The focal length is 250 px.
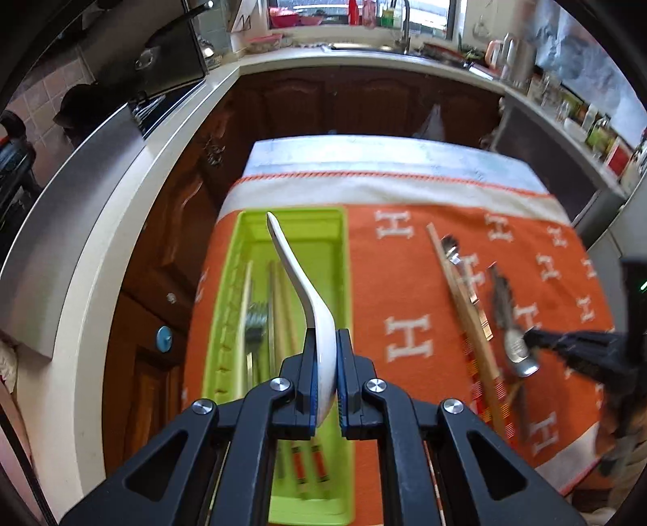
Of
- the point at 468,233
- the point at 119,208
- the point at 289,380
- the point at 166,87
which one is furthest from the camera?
the point at 166,87

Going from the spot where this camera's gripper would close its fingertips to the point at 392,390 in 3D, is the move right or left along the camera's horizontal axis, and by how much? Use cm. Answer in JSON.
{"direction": "right", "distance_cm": 2.5}

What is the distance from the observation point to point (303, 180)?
14.09 inches

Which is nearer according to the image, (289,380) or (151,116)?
(289,380)

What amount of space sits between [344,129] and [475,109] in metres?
0.61

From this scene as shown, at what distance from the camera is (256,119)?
0.80 metres

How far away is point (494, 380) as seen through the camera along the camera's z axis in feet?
0.63

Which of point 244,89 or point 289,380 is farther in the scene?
point 244,89

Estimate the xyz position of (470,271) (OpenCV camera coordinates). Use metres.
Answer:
(0.185, -0.004, 0.272)

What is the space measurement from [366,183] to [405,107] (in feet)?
2.40

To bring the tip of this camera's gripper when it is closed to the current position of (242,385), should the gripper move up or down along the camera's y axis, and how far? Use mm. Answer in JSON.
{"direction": "down", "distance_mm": 69}

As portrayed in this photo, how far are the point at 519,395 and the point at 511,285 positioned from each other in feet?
0.47

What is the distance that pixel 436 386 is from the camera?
8.16 inches

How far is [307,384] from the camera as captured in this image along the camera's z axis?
0.08 meters

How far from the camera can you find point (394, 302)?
25.6 cm

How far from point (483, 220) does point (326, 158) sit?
0.28m

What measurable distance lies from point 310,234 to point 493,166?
0.45 metres

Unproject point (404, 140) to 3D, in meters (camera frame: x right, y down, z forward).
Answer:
(0.171, -0.277, 0.440)

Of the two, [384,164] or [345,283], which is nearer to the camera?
[345,283]

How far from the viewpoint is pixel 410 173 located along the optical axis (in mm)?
372

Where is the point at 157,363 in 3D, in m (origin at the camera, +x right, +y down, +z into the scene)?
(-0.236, 0.127, 0.281)

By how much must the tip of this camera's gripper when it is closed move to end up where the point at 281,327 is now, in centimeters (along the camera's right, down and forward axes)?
(-4.0, 1.8, 11.2)

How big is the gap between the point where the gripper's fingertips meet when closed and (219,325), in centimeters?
11.8

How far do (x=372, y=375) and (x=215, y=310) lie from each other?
0.528ft

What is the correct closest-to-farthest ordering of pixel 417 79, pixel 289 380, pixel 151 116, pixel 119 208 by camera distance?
1. pixel 289 380
2. pixel 119 208
3. pixel 151 116
4. pixel 417 79

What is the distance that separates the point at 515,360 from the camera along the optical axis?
190 mm

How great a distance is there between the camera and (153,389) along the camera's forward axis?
0.26 metres
